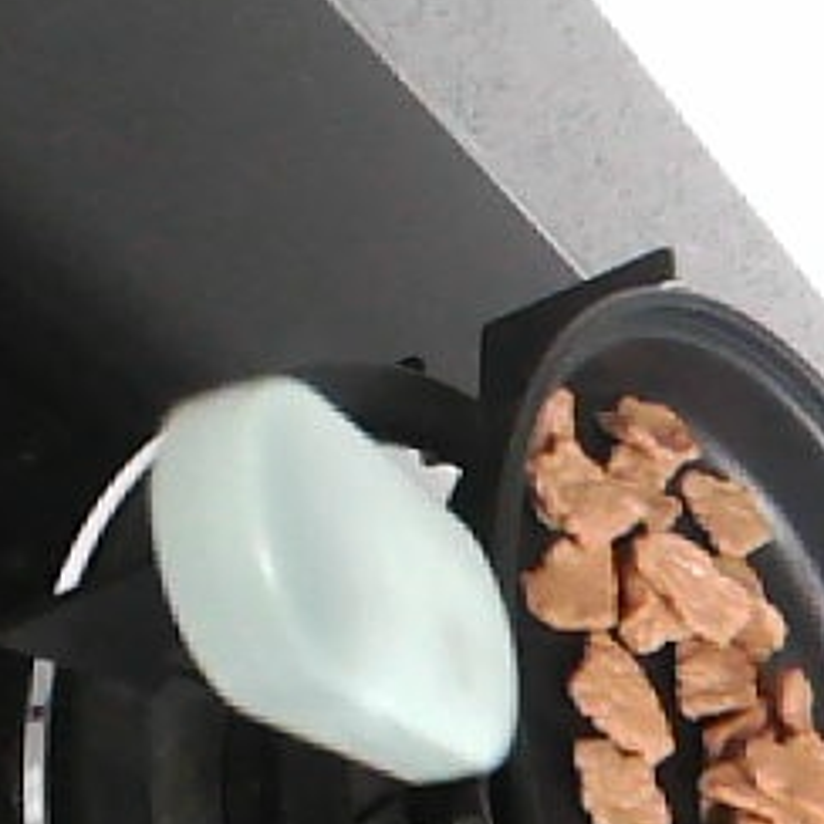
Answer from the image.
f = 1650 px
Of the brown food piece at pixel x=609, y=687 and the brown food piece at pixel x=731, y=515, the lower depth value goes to the brown food piece at pixel x=609, y=687.
